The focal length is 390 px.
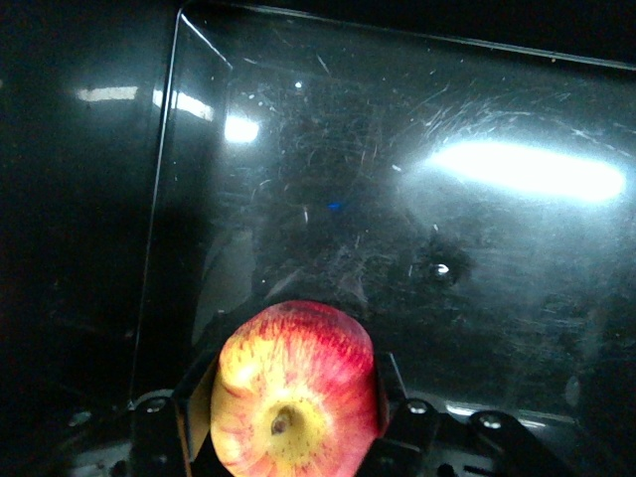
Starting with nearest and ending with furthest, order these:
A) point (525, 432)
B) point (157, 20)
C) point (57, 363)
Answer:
point (525, 432) → point (57, 363) → point (157, 20)

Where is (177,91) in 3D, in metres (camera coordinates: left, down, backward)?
(0.071, -0.075, -0.190)

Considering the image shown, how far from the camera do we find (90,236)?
15.8cm

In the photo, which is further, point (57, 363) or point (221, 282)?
point (221, 282)

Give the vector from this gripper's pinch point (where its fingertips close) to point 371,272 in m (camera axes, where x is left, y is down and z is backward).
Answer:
(-0.035, -0.047, -0.028)

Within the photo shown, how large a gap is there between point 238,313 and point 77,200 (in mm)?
91

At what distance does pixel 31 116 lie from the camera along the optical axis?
0.397 ft

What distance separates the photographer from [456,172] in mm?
184

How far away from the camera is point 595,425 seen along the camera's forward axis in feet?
0.626

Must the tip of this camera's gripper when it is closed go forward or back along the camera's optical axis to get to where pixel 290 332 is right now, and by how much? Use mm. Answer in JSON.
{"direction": "back", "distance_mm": 21}

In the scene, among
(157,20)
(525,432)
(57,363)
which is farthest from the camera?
(157,20)

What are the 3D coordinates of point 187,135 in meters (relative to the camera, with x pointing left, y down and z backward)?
(0.067, -0.054, -0.192)

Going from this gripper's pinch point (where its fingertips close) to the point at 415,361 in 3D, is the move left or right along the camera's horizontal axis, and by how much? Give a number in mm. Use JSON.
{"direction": "right", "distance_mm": 58}

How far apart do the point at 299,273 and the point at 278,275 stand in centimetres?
1.1

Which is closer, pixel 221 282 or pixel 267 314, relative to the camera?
pixel 267 314

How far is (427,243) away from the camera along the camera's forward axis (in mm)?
188

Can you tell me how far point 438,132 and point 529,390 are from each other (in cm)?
13.5

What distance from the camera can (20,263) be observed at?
5.01 inches

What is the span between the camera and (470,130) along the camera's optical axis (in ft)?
0.594

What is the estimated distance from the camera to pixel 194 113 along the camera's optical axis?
7.51 inches

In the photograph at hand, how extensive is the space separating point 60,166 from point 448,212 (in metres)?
0.163

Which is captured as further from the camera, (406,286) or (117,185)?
(406,286)

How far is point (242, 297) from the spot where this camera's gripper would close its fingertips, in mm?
57

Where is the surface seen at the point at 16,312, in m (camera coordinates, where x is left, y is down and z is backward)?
(0.103, 0.023, -0.128)

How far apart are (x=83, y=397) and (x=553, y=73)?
258 mm

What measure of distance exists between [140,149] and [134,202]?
0.025m

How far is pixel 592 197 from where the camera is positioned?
0.180 meters
